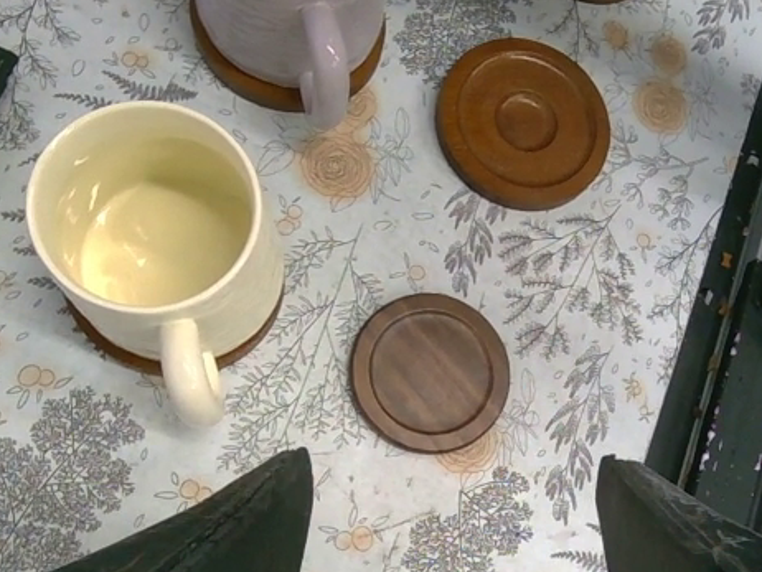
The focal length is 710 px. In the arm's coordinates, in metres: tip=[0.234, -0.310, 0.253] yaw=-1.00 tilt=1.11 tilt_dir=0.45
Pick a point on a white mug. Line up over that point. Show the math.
White mug: pixel (155, 248)
Going straight down, the gripper lands at: (352, 517)
Gap right in the image ≈ -0.106 m
Gap up in the image ≈ 0.132 m
Image right, in the arm's axes = (cos(yaw), sin(yaw)) = (cos(-1.00), sin(-1.00)) = (0.540, -0.841)
Image up, in the arm's axes = (-sin(yaw), cos(yaw)) = (0.841, 0.540)
Move = gap right × image right + gap up × image up = -0.106 × (0.540, -0.841) + 0.132 × (0.841, 0.540) = (0.054, 0.160) m
New position = tip + move = (0.234, -0.310) + (0.054, 0.160) = (0.288, -0.150) m
Distance to move = √(0.054² + 0.160²) = 0.169 m
Already lined up (within 0.02 m)? 0.169 ≥ 0.02, so no
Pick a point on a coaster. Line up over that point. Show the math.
Coaster: pixel (428, 371)
Going straight down, the gripper lands at: (352, 517)
Gap right in the image ≈ 0.038 m
Gap up in the image ≈ 0.080 m
Image right, in the arm's axes = (cos(yaw), sin(yaw)) = (cos(-1.00), sin(-1.00)) = (0.540, -0.841)
Image up, in the arm's axes = (-sin(yaw), cos(yaw)) = (0.841, 0.540)
Move = gap right × image right + gap up × image up = 0.038 × (0.540, -0.841) + 0.080 × (0.841, 0.540) = (0.088, 0.011) m
New position = tip + move = (0.234, -0.310) + (0.088, 0.011) = (0.322, -0.299) m
Distance to move = √(0.088² + 0.011²) = 0.089 m
Already lined up (within 0.02 m)? 0.089 ≥ 0.02, so no
